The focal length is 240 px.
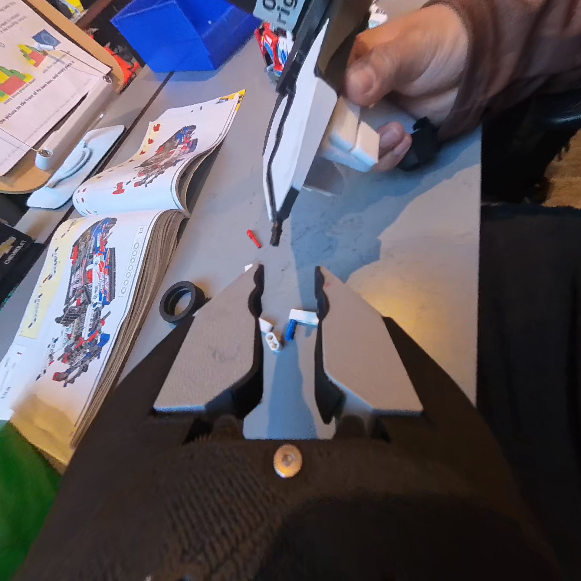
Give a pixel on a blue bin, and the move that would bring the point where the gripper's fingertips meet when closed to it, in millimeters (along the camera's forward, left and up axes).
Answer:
[185, 34], offset (289, 190, 449)

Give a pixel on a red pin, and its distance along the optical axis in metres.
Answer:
[254,238], 0.245 metres

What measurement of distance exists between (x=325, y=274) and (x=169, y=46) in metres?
0.663

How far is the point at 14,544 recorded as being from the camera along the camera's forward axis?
135mm

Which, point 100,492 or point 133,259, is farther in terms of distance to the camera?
point 133,259

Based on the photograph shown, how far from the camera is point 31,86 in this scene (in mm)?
375

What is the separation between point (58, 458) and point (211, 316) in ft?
0.810

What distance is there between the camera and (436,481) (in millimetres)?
47

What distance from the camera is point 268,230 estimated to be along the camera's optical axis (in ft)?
0.818

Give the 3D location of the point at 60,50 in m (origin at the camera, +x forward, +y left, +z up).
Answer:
(0.395, 0.373, 0.389)

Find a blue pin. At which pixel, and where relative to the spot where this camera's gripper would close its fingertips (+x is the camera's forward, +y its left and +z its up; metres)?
(290,328), offset (0.036, -0.001, -0.044)

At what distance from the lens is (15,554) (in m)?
0.130

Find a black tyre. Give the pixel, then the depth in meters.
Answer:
(177, 301), 0.249 meters

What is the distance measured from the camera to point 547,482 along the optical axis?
180 millimetres

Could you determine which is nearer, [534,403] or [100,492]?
[100,492]

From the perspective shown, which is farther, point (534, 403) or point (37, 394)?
point (37, 394)

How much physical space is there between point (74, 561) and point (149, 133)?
57.4 cm

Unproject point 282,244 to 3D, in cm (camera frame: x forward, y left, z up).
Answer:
(23.5, 0.7, 4.4)

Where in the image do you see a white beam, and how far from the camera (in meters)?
(303,316), 0.188 meters

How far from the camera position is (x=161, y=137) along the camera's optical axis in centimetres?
42.9

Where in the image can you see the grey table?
(408, 283)

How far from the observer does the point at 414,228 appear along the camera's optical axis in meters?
0.196

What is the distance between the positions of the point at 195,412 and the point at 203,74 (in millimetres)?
649
